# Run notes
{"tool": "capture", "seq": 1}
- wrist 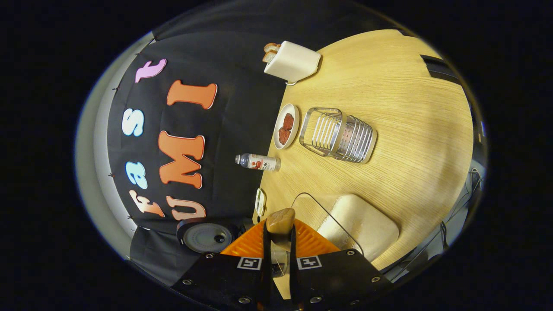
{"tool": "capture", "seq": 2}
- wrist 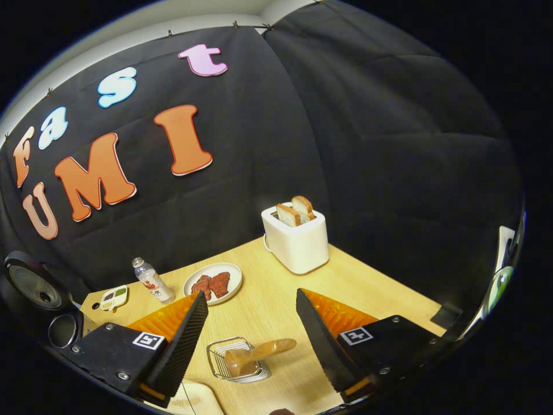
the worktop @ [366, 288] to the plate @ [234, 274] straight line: 15.1in
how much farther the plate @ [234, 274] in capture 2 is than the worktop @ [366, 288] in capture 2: 7.0in
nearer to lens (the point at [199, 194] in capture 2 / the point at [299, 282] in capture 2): the point at [299, 282] in capture 2
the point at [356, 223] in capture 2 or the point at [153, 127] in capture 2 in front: the point at [153, 127] in capture 2
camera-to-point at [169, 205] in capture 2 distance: 24.5in
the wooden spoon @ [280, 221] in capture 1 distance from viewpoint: 4.1in
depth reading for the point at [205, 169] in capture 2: 25.4in
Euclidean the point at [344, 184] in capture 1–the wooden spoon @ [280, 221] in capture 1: 7.9in
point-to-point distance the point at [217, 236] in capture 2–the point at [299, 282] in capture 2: 17.2in
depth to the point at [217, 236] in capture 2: 29.0in
